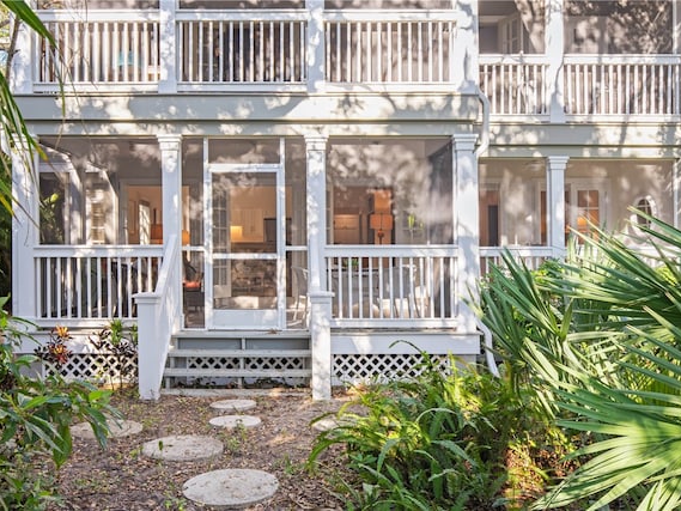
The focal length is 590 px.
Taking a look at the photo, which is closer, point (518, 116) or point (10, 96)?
point (10, 96)

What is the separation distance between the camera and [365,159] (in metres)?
10.4

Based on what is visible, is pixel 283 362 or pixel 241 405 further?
pixel 283 362

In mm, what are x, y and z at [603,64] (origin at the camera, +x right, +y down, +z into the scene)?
(3900, -2836, 8785)

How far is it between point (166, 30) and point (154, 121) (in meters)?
1.13

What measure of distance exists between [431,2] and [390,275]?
16.1ft

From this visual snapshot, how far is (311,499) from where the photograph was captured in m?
3.51

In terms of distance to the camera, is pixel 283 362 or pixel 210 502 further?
pixel 283 362

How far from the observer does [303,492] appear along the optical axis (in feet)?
11.9

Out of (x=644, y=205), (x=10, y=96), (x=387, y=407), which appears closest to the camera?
(x=10, y=96)

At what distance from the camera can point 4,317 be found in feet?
8.81

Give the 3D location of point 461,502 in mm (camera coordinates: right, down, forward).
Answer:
(608, 1240, 2983)

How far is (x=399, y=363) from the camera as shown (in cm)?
714

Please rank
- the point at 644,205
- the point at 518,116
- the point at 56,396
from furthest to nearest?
the point at 644,205, the point at 518,116, the point at 56,396

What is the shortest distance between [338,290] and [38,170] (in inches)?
193

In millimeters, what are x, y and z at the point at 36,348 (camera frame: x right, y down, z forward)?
(-3527, 1083, 6875)

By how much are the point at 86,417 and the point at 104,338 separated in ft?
15.1

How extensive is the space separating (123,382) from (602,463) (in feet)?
20.7

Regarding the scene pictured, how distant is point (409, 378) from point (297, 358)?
1.77m

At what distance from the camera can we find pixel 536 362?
9.20 ft

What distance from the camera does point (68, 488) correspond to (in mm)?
3662

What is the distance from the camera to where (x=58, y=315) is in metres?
7.17

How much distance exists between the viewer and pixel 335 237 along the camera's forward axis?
11.2 meters
